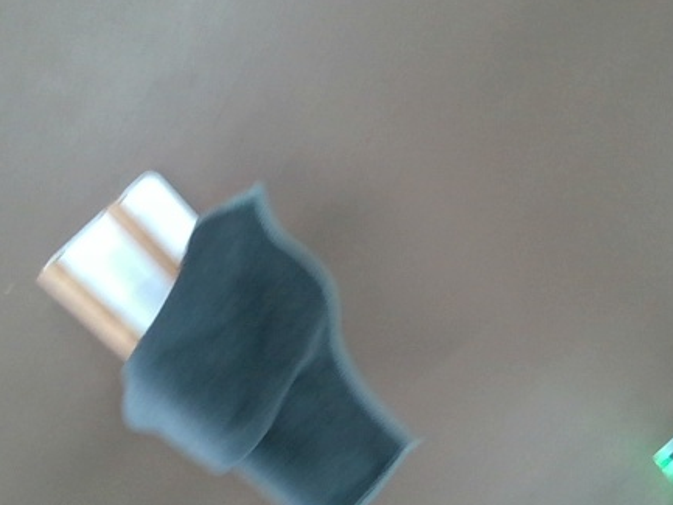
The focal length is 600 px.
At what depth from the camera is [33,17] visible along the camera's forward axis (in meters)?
0.40

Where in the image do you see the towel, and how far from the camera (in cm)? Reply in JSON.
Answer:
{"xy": [251, 372], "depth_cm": 35.0}

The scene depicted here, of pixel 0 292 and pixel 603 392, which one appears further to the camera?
pixel 603 392

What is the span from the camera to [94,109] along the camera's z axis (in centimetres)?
41.5

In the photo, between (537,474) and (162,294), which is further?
(537,474)

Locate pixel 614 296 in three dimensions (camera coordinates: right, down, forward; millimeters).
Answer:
(254, 41, 564)

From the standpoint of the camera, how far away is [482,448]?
550mm

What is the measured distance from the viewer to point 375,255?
491mm

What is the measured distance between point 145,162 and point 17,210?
0.09 metres

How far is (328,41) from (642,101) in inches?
11.08

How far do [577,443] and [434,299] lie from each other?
0.22m

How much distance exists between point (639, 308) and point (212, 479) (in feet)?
1.37

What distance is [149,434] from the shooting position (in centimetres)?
46.0

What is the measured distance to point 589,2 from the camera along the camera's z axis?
0.51 meters

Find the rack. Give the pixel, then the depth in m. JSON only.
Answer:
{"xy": [115, 269], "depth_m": 0.431}

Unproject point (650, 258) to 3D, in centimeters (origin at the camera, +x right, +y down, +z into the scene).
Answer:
(28.7, 0.7, 56.9)

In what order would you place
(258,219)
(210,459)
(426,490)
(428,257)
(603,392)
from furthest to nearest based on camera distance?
1. (603,392)
2. (426,490)
3. (428,257)
4. (258,219)
5. (210,459)

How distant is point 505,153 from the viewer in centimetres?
51.0

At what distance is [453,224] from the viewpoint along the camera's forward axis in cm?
50.6
